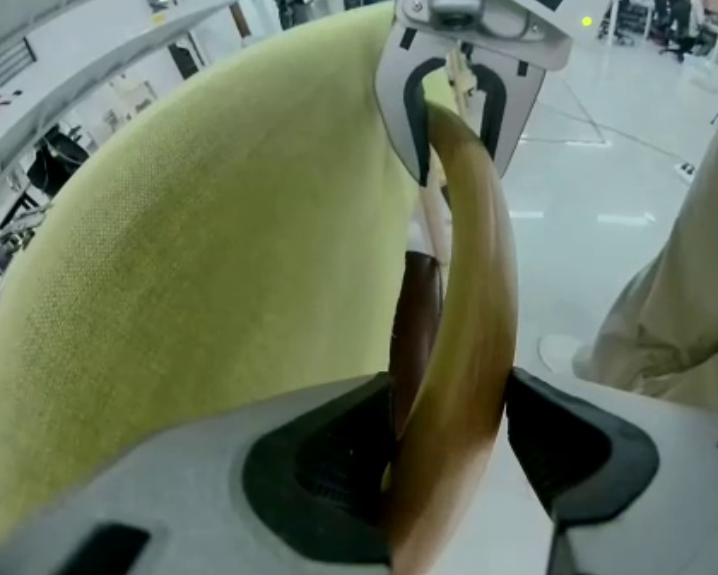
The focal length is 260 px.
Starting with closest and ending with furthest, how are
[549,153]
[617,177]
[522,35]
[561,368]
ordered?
[522,35], [561,368], [617,177], [549,153]

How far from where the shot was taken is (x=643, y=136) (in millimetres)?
733

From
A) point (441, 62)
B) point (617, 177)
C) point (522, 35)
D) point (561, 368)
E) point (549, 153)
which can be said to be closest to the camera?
point (522, 35)

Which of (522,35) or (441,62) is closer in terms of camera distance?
(522,35)

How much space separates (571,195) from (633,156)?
558 mm

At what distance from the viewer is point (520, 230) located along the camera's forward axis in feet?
2.758

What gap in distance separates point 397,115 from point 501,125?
2.73 inches

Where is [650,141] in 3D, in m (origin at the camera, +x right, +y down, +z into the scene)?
(1.597, -0.805, 0.702)

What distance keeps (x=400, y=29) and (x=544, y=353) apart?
2.591ft

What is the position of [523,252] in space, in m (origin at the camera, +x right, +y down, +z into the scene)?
(0.587, -0.116, 0.798)

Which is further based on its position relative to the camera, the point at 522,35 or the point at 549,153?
the point at 549,153

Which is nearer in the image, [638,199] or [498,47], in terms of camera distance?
[498,47]

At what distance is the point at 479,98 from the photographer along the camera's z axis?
140.8 centimetres

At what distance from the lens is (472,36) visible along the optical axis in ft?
0.297

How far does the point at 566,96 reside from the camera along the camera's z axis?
3.714 feet

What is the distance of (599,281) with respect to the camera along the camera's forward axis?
0.629 meters

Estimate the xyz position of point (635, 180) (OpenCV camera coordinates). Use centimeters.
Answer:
(124.8, -47.1, 68.3)

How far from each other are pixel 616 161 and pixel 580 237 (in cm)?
60.9

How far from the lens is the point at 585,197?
30.55 inches

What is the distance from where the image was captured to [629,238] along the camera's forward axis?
2.027 ft

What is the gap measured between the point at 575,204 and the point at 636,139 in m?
0.802

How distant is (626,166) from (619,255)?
610mm

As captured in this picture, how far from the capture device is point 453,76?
3.242 ft
